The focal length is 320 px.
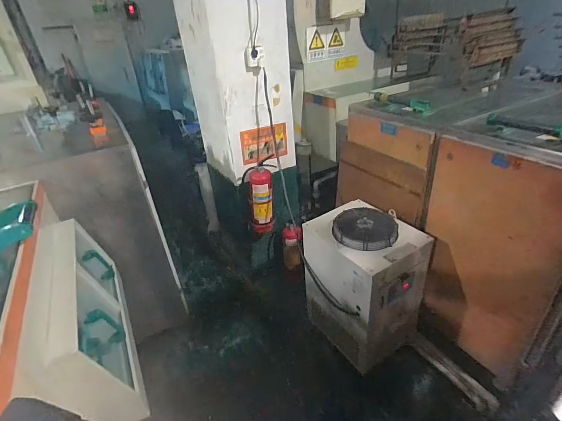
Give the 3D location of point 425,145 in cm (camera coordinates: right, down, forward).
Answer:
(56.8, -25.5, 125.7)

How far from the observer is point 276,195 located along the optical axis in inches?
74.43

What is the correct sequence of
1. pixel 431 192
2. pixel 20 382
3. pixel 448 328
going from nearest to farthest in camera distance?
pixel 20 382
pixel 431 192
pixel 448 328

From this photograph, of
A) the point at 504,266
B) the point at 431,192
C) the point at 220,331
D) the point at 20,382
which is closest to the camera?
the point at 20,382

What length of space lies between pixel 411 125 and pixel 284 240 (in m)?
0.982

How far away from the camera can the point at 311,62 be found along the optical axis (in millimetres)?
1846

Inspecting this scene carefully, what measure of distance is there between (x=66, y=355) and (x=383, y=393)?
3.923 feet

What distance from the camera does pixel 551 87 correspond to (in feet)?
5.078

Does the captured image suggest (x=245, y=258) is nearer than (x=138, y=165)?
No

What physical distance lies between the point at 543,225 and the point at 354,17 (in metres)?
1.386

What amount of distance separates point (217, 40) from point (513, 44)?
137.5cm

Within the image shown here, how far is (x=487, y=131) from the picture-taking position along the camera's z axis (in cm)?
116.5

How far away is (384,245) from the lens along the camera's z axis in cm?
129.1

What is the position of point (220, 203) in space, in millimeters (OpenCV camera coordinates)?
(-412, -46, 2172)

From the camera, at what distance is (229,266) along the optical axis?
215.8cm

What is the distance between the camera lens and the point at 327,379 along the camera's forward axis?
153.2cm

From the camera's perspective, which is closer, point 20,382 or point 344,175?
point 20,382

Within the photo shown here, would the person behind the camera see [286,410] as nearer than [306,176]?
Yes

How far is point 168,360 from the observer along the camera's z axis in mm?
1708

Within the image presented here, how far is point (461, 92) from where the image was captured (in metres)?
1.527

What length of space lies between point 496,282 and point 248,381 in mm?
1257

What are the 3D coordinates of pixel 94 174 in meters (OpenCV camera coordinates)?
(-0.784, -0.150, 1.342)

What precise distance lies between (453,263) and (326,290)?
21.37 inches
